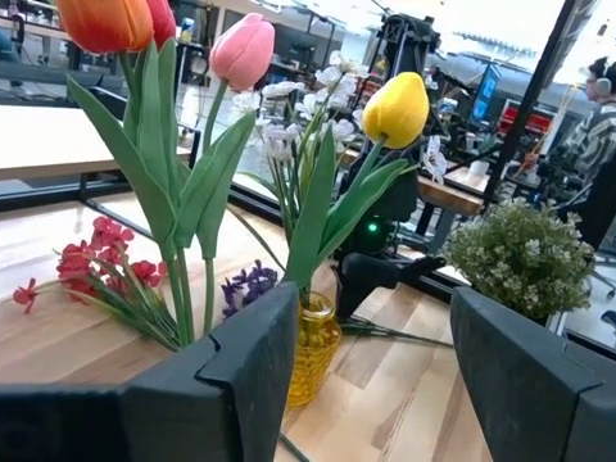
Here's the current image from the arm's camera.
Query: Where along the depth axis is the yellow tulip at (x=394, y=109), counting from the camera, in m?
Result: 0.211
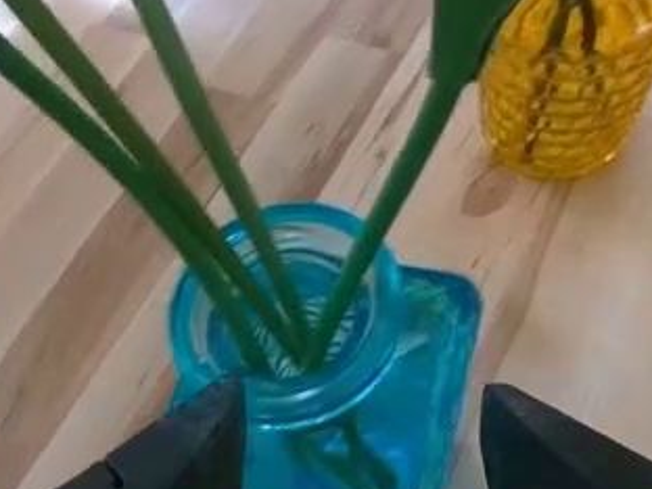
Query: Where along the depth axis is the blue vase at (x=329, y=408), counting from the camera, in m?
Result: 0.118
